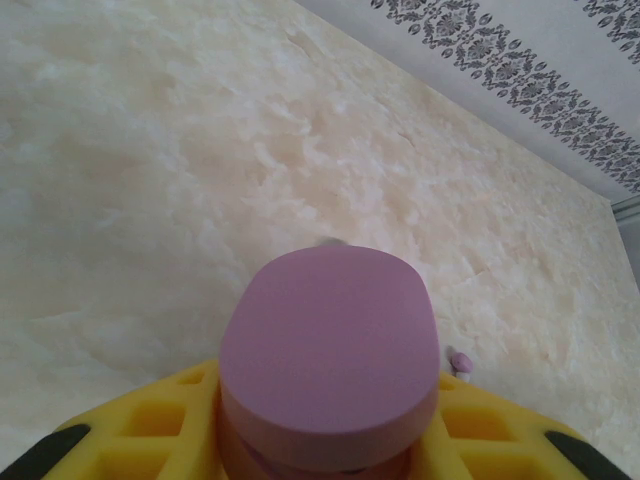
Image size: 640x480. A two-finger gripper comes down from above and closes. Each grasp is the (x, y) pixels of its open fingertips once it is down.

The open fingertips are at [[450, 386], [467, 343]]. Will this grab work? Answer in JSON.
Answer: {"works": true}

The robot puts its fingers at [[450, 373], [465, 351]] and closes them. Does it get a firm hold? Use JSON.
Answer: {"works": true}

